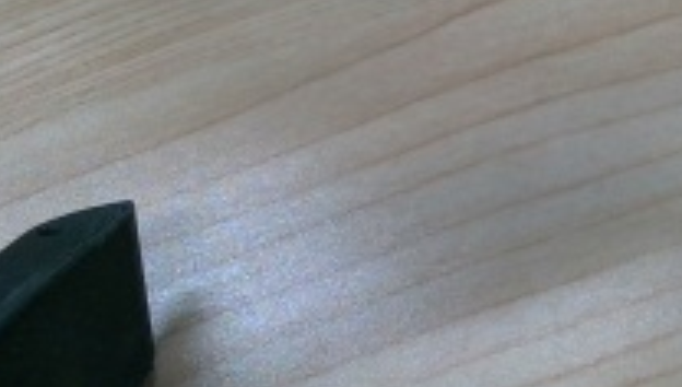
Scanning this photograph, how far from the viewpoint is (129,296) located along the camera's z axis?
0.09 metres

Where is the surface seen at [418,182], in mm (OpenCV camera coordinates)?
(15, -2, 139)

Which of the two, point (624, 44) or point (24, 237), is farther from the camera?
point (624, 44)

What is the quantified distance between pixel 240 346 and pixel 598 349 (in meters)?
0.06

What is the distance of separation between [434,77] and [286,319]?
5.9 centimetres

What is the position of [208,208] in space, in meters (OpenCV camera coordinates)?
(-0.025, 0.003, 0.139)

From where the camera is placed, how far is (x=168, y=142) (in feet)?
0.49

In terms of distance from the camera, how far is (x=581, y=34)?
15.4cm

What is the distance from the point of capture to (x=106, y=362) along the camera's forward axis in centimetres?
8.9

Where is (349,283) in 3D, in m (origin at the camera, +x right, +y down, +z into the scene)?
(0.002, 0.016, 0.130)

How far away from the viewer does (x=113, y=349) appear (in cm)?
9.1

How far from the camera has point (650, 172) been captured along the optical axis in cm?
13.4

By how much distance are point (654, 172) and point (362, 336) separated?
6.5 centimetres

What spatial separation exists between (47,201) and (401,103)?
2.90 inches

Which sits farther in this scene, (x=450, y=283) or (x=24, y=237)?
(x=450, y=283)

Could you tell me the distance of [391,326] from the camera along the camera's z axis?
125mm

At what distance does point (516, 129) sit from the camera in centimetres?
14.3

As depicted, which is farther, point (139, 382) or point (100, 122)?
point (100, 122)

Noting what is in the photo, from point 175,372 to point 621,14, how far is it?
120mm

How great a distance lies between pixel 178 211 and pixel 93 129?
0.096 ft

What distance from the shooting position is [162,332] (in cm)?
12.9
